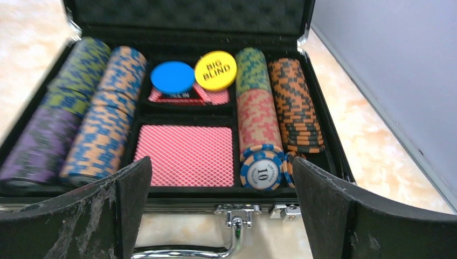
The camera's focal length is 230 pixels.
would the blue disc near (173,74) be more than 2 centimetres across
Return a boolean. true
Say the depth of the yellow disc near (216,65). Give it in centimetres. 27.2 centimetres.
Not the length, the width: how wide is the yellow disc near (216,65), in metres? Just about 0.049 metres.
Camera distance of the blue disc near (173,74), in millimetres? 272 millimetres or so.
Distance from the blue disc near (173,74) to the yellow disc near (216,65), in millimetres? The distance is about 51 millimetres.
